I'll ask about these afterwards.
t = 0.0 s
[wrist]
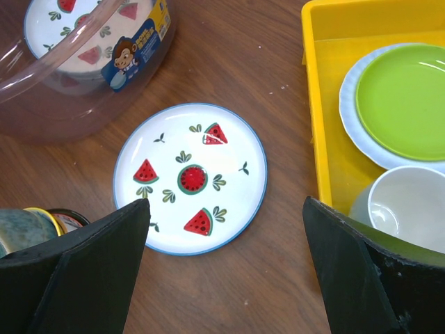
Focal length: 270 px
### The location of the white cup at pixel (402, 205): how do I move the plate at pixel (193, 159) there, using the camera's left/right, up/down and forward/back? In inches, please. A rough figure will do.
9 inches right, 2 inches down, 3 inches back.

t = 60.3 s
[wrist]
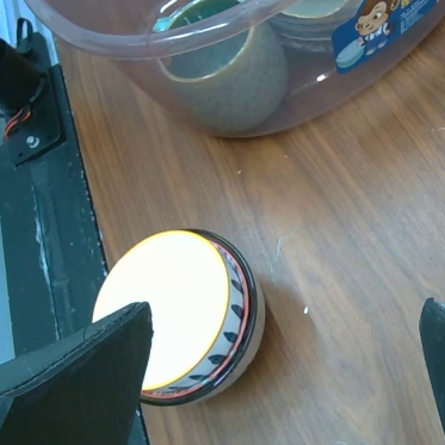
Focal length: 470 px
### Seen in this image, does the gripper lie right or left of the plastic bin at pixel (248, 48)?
Right.

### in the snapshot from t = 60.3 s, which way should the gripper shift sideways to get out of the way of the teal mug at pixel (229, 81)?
Right.

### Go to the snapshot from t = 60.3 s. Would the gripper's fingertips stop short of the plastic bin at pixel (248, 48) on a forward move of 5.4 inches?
Yes.

